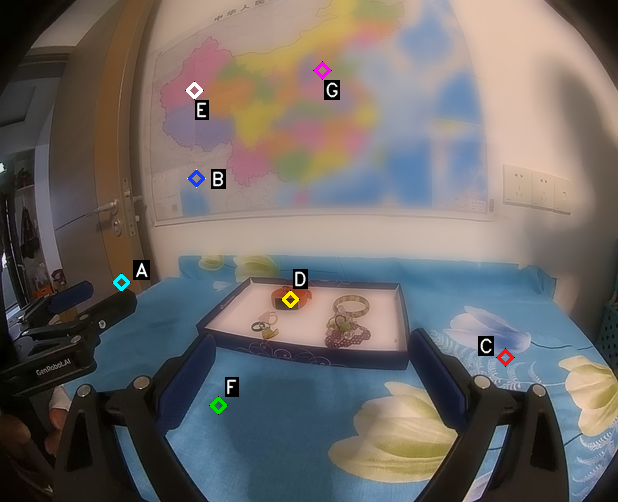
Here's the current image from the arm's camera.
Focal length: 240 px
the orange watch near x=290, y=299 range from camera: 39.9 centimeters
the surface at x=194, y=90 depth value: 45.5 centimeters
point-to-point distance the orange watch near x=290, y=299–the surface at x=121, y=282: 60.7 centimeters
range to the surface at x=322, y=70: 37.8 centimeters
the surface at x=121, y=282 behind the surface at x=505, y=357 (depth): 36.3 centimeters
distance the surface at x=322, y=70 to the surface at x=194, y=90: 35.6 centimeters
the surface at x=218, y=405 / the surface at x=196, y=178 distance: 55.0 centimeters
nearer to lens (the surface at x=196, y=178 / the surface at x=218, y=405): the surface at x=218, y=405
